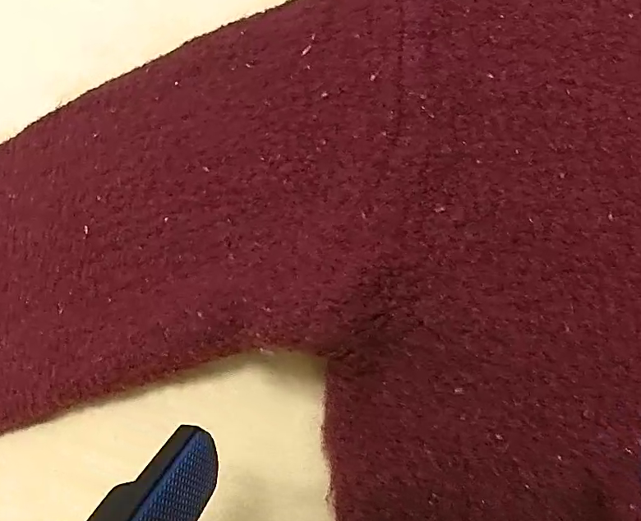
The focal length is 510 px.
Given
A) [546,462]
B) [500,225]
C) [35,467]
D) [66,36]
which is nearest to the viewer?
[546,462]

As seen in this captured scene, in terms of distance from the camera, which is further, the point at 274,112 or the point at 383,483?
the point at 274,112

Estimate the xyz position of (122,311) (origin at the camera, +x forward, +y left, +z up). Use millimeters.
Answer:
(155, 65, -15)

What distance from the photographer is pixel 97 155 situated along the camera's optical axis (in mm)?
182

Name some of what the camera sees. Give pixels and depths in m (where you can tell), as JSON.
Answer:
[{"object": "yellow cartoon-print bed cover", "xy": [39, 0], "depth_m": 0.265}, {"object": "dark red knitted sweater", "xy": [507, 188]}]

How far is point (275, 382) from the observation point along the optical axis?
0.14 metres

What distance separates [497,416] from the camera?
0.390 ft

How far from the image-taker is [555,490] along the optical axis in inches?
4.27

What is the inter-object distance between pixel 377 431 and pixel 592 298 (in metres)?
0.07

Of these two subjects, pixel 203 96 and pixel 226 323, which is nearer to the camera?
pixel 226 323

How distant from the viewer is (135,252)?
0.16 m

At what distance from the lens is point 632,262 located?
120 millimetres

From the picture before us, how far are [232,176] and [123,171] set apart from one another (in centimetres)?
4.7

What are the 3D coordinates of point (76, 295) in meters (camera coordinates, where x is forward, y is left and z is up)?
(0.163, 0.086, -0.011)

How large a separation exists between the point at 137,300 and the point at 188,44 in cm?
10.6

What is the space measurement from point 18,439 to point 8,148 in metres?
0.13

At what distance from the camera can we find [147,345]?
147 mm

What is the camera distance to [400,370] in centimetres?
12.9
